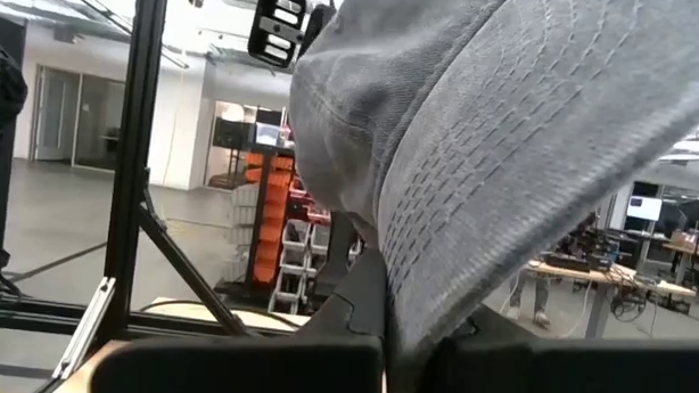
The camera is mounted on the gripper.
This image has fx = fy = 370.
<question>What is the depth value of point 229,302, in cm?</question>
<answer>268.4</answer>
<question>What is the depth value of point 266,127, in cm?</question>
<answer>285.0</answer>
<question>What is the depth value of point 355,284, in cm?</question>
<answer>7.9</answer>
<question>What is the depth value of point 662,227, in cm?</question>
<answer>466.3</answer>
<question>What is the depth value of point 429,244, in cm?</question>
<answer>7.7</answer>
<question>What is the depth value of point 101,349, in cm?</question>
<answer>58.6</answer>
